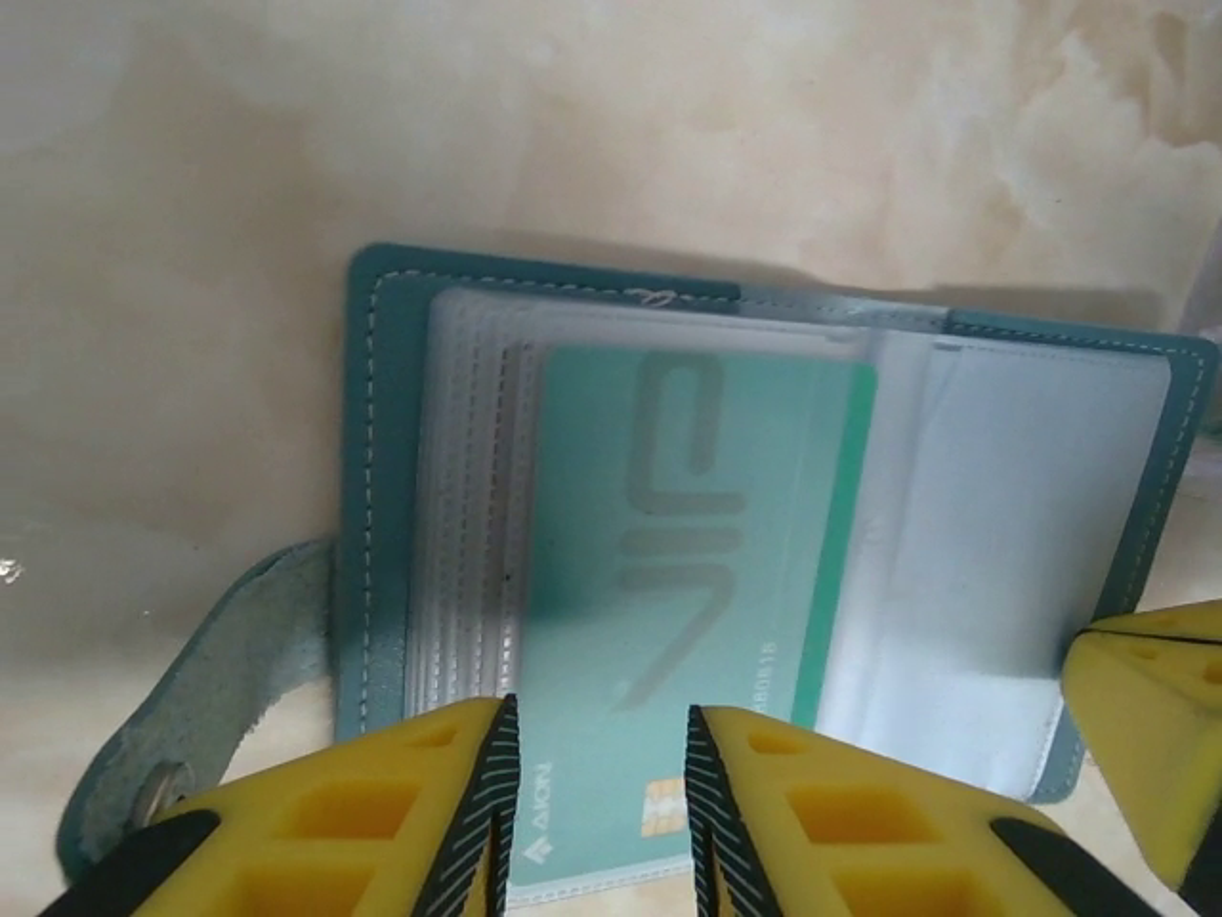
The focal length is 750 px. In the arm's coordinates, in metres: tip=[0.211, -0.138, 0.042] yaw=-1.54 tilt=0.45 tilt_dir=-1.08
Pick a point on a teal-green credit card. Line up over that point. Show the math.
Teal-green credit card: at (688, 554)
Going straight down, the gripper lands at: (548, 659)
Offset right in the image: about 0.023 m
Offset up in the image: about 0.013 m
Image right, in the arm's axes = (cos(yaw), sin(yaw)) = (cos(-1.54), sin(-1.54)) = (0.031, -1.000)
Image up, in the arm's axes = (-sin(yaw), cos(yaw)) = (1.000, 0.031)
Move = offset right * image right + offset up * image up = 0.023 * (0.031, -1.000) + 0.013 * (1.000, 0.031) = (0.014, -0.023) m
Target = tip + move = (0.211, -0.138) + (0.014, -0.023) = (0.225, -0.161) m
Length of the move = sqrt(0.014^2 + (-0.023)^2) = 0.027 m
Lined up before moving (within 0.02 m)? 0.027 >= 0.02, so no
